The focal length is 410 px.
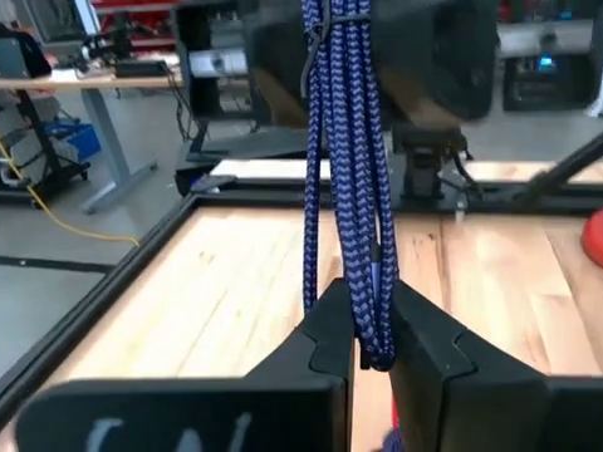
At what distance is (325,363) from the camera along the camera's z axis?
63 mm

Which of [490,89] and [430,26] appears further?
[490,89]

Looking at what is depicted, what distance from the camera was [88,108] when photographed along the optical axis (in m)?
2.753

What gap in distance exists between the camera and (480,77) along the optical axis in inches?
5.80

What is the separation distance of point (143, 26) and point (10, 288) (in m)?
1.610

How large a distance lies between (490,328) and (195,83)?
0.360 m

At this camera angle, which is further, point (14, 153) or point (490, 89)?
point (14, 153)

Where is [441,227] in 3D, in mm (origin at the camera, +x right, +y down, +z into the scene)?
(198, 3, 560)

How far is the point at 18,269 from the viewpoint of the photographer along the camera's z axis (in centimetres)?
225.4

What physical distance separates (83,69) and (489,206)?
245.9 centimetres

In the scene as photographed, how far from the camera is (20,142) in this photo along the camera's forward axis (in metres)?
2.710

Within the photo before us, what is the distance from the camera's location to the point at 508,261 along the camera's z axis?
1.584 ft

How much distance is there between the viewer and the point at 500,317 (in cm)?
41.1

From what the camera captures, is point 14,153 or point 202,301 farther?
point 14,153

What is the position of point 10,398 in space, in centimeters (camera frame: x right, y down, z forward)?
(-26.5, 15.8, 38.9)

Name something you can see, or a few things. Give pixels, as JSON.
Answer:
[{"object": "cable", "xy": [343, 188]}]

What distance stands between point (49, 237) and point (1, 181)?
790 millimetres

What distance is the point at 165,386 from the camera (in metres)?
0.037
